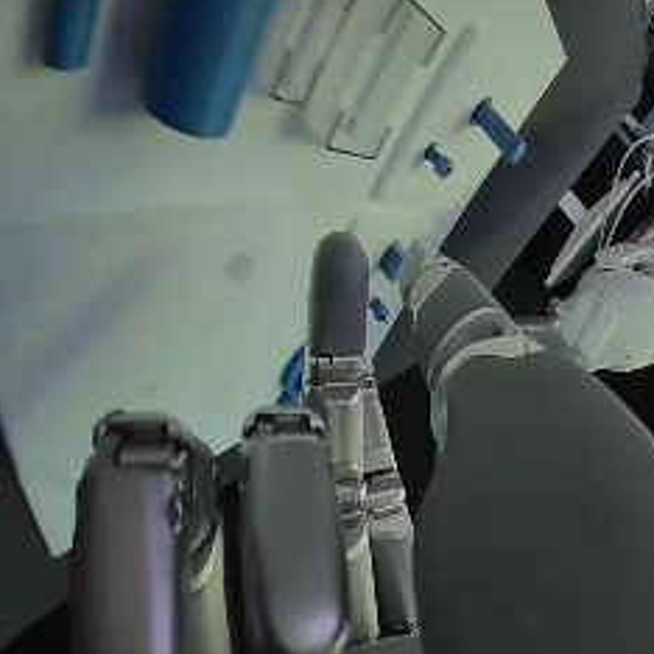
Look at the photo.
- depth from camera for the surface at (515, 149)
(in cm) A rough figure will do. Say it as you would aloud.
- Twenty-three centimetres.
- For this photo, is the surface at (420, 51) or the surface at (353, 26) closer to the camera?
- The surface at (353, 26).
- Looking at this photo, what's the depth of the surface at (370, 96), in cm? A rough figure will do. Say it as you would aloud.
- Seventeen centimetres.
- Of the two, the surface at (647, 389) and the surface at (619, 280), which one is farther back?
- The surface at (647, 389).
